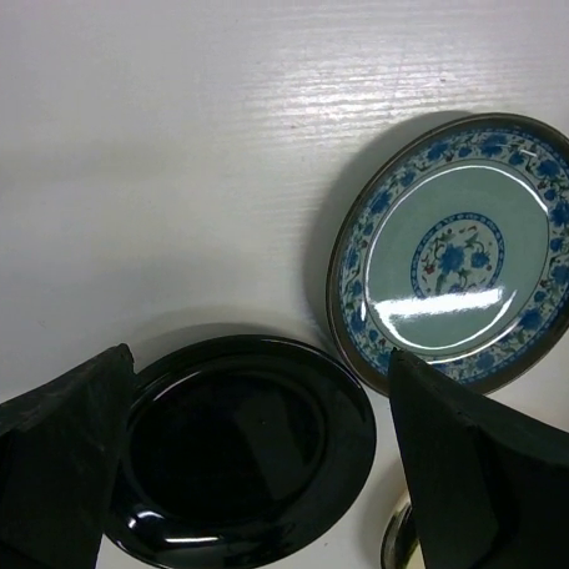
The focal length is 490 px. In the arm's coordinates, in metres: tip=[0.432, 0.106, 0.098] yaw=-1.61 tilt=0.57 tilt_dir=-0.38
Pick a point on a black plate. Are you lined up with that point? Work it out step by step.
Black plate: pixel (248, 452)
Going straight down, the gripper lands at: (231, 282)
Error right in the picture ≈ 0.005 m
Error up in the picture ≈ -0.092 m
Picture right, in the arm's axes = (cos(yaw), sin(yaw)) = (cos(-1.61), sin(-1.61)) = (-0.039, -0.999)
Picture up, in the arm's axes = (-sin(yaw), cos(yaw)) = (0.999, -0.039)
Move = error right × picture right + error up × picture up = 0.005 × (-0.039, -0.999) + (-0.092) × (0.999, -0.039) = (-0.092, -0.001) m
Goal = tip + move = (0.432, 0.106) + (-0.092, -0.001) = (0.340, 0.105) m
Distance to move = √((-0.092)² + (-0.001)²) = 0.092 m
Lined up (within 0.02 m)? 0.092 ≥ 0.02, so no
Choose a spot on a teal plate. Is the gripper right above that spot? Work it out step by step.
Teal plate: pixel (464, 258)
Going straight down, the gripper lands at: (231, 282)
Error right in the picture ≈ 0.120 m
Error up in the picture ≈ 0.004 m
Picture right, in the arm's axes = (cos(yaw), sin(yaw)) = (cos(-1.61), sin(-1.61)) = (-0.039, -0.999)
Picture up, in the arm's axes = (-sin(yaw), cos(yaw)) = (0.999, -0.039)
Move = error right × picture right + error up × picture up = 0.120 × (-0.039, -0.999) + 0.004 × (0.999, -0.039) = (-0.001, -0.120) m
Goal = tip + move = (0.432, 0.106) + (-0.001, -0.120) = (0.431, -0.014) m
Distance to move = √((-0.001)² + (-0.120)²) = 0.120 m
Lined up (within 0.02 m)? 0.120 ≥ 0.02, so no
